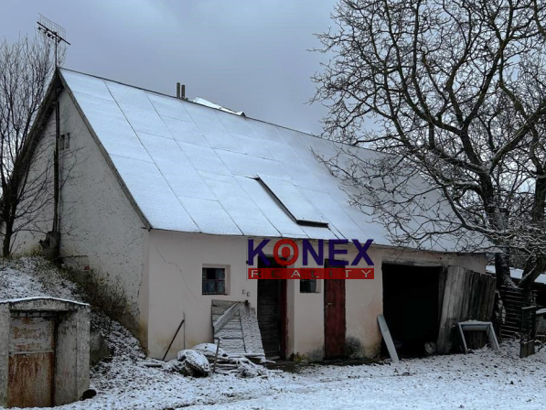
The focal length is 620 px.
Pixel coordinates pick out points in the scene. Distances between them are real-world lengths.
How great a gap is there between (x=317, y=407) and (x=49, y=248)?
850 cm

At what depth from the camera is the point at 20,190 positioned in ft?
52.8

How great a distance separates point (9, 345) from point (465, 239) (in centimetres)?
1229

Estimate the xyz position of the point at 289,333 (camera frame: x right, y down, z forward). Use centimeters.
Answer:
(38, 295, 1405)

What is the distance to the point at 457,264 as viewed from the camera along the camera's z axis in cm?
1808

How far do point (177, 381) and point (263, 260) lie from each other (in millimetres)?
3830

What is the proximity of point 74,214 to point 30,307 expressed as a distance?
496 cm

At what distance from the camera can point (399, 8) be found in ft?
49.8

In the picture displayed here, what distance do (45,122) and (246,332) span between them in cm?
736

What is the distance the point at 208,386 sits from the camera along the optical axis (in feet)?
34.4

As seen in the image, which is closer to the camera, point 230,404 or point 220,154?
point 230,404

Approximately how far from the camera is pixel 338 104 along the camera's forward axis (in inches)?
633

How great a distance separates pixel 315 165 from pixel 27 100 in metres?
7.94

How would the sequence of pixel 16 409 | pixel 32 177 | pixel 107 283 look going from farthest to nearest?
pixel 32 177, pixel 107 283, pixel 16 409

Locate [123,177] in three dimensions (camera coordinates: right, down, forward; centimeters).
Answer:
(-299, -54, 1278)

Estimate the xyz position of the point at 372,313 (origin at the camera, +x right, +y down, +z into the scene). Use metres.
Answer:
(2.56, 2.78, 15.67)

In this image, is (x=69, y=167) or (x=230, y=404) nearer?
(x=230, y=404)

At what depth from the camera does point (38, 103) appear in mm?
16703

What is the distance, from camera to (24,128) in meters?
16.3

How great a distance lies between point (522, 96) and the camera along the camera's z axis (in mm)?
15790

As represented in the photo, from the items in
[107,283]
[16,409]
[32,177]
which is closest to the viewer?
[16,409]

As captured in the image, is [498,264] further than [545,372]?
Yes

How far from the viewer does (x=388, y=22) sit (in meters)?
15.3
